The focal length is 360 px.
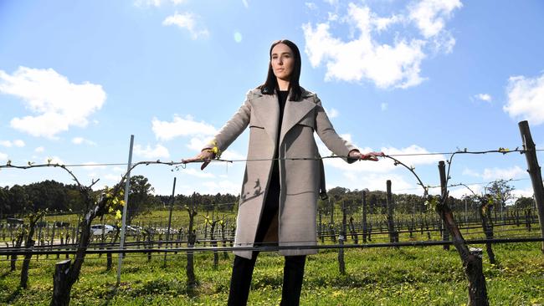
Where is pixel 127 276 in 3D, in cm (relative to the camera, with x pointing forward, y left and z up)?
(1012, 409, -349)

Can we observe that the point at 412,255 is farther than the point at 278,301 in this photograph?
Yes

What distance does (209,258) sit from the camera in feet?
44.7

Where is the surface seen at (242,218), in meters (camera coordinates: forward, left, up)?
(2.31, 0.19, -0.42)

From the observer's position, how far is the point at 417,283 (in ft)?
22.3

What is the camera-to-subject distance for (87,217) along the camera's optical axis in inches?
133

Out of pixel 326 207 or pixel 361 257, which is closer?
pixel 361 257

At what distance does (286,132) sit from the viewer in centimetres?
240

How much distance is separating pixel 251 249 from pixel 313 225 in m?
0.43

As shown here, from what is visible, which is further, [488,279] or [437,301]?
[488,279]

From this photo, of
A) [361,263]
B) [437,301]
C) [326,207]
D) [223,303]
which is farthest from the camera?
[326,207]

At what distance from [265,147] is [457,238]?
1565mm

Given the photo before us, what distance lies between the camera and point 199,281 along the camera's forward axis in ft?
26.3

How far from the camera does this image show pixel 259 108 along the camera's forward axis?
253 cm

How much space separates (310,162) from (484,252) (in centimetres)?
1177

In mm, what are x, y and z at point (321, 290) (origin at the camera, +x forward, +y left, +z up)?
(6262, -871, -2409)

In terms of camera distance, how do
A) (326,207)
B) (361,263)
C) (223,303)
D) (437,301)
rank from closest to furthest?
(437,301), (223,303), (361,263), (326,207)

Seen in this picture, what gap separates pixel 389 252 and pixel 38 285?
10.3m

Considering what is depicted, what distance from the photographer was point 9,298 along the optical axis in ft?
24.6

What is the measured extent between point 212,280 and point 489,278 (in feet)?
18.5

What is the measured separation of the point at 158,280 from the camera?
7910mm

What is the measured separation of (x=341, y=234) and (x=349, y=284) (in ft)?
7.47

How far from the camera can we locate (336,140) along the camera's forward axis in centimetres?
255
